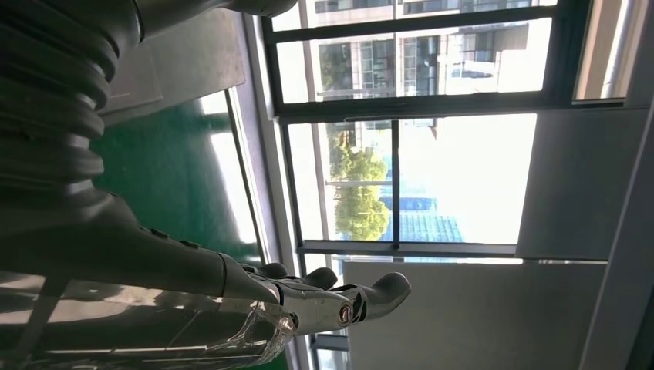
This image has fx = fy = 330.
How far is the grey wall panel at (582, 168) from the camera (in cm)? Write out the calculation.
Physical size ≈ 70.0 cm
Edge pixels: (568, 258), (592, 109)
Apparent size = √((592 - 568)² + (258 - 109)²) = 151 px
Depth = focal length · physical size / apparent size = 330 · 70.0 / 151 = 153.0 cm
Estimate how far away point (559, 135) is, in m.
1.482
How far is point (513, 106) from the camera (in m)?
1.557
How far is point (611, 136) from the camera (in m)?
1.422
